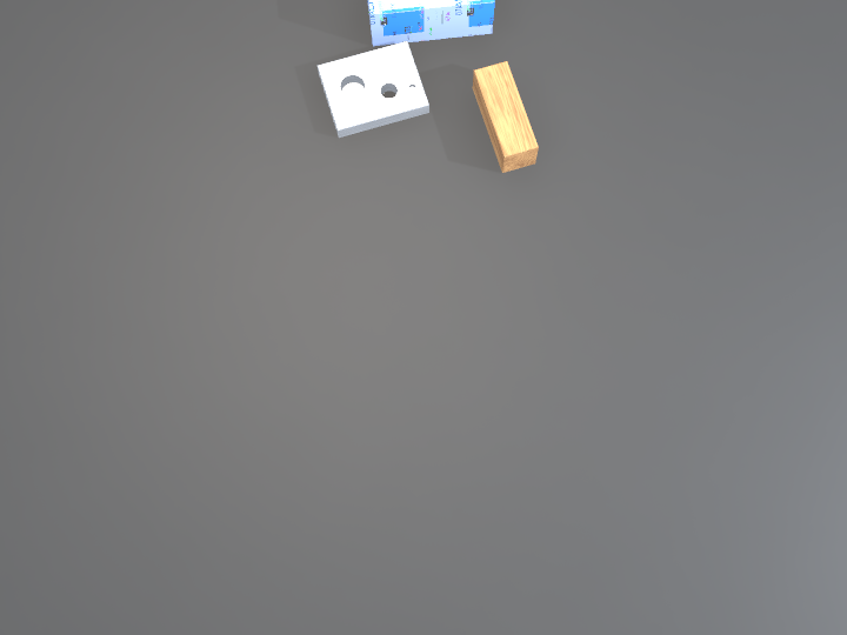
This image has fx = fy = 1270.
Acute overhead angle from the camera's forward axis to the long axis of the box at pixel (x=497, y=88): 16 deg
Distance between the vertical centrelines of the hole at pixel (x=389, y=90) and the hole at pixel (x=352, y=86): 2.8 cm
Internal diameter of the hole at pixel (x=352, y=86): 1.9 cm
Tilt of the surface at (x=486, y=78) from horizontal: 0 deg
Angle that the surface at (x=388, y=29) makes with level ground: 90 deg
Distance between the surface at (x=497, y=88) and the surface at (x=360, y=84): 11.0 cm
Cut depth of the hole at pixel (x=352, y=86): 1.2 cm
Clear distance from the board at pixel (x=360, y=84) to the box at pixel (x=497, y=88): 3.8 cm
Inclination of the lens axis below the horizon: 73 deg
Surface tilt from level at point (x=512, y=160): 89 deg
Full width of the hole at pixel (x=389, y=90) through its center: 1.3 cm
